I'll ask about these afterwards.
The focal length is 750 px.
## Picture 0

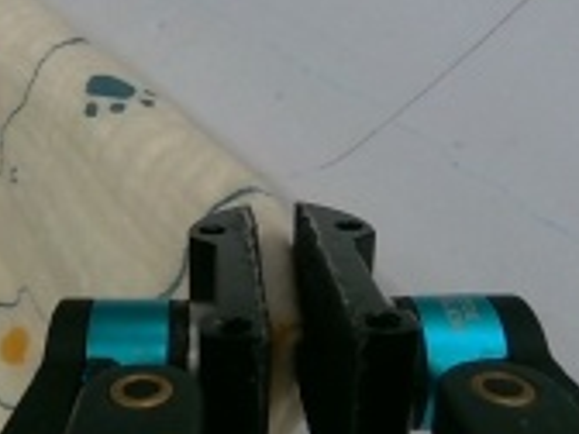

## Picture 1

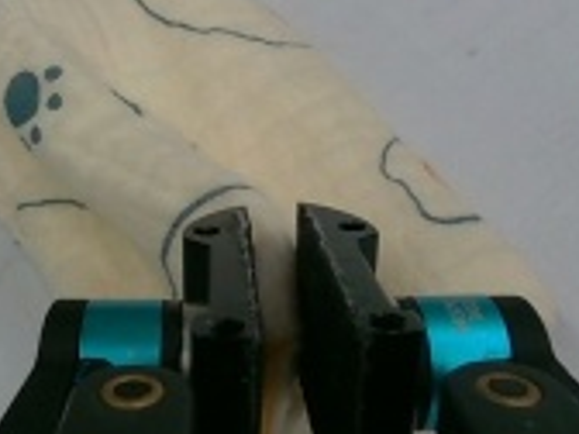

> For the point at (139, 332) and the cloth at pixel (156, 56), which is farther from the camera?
the cloth at pixel (156, 56)
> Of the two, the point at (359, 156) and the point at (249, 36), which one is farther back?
the point at (249, 36)
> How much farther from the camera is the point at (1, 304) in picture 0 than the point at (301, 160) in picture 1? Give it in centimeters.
3.9 centimeters
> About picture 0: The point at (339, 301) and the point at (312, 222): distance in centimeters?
1.9 centimeters
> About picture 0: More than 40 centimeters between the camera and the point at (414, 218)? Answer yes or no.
no
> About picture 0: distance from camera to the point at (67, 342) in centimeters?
7.8 centimeters
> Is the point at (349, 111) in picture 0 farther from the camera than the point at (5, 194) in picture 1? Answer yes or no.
yes
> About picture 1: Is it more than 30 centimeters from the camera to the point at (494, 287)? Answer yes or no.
no
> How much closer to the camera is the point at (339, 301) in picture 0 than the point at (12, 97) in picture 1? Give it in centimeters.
7.6 centimeters
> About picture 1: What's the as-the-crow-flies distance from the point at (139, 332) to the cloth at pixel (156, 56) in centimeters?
9.8 centimeters
